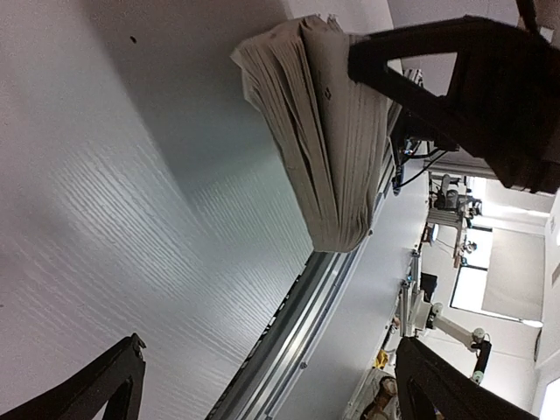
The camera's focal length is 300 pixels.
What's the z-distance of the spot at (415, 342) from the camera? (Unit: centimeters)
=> 8.3
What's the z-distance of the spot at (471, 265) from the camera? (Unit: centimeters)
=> 417.4
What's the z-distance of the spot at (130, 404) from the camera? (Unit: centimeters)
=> 7.7
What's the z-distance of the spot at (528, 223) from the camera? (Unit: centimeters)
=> 362.4
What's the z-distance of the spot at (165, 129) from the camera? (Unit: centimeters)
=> 18.6
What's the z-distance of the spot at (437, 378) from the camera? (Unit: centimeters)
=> 6.4
